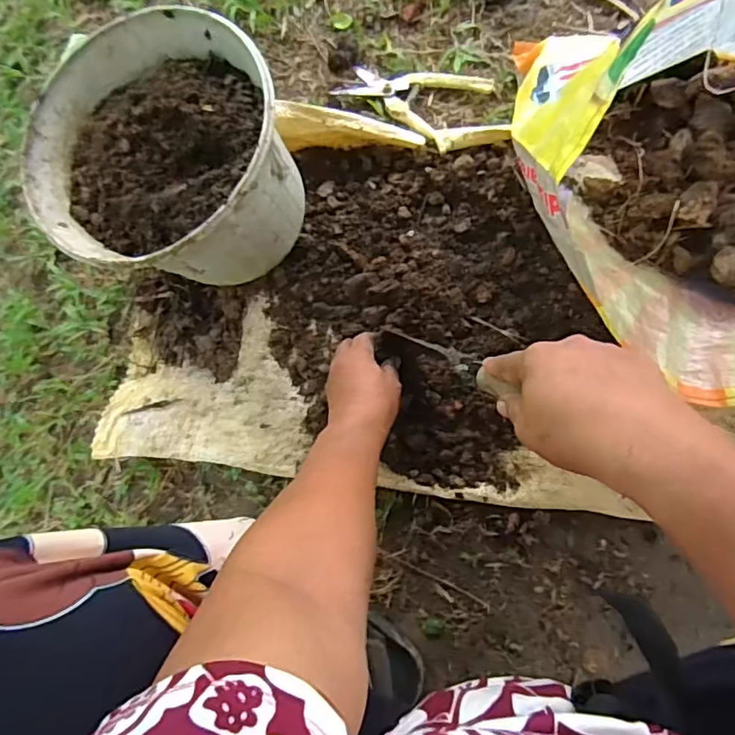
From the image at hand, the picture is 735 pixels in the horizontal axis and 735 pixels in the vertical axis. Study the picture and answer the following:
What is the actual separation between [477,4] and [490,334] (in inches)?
15.74

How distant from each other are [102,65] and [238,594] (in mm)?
476

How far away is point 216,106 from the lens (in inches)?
17.73

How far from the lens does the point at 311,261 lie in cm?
62.6

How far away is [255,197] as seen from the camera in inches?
18.58

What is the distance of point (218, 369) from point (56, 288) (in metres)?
0.228

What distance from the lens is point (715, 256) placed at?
1.689ft

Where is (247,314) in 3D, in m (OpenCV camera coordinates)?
(-0.135, -0.063, 0.643)

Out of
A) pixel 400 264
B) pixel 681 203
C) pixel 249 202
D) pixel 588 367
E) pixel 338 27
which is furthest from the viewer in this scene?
pixel 338 27

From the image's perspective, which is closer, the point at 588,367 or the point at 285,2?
the point at 588,367

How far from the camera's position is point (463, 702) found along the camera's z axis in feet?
1.037

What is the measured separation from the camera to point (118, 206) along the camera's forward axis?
1.562 ft

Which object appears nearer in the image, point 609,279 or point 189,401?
point 609,279

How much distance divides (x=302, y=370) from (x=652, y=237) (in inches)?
14.96

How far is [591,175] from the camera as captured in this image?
21.92 inches

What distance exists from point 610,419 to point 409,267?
14.22 inches

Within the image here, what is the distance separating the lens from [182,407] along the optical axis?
2.085 ft

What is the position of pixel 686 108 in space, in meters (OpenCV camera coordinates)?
(0.321, -0.262, 0.554)

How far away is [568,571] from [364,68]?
1.995 feet

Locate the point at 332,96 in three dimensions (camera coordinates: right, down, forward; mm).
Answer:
(-41, -325, 665)

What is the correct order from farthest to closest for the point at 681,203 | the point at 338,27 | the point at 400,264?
1. the point at 338,27
2. the point at 400,264
3. the point at 681,203

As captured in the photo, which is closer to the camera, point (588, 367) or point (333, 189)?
point (588, 367)

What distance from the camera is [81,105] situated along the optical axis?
51.2 cm
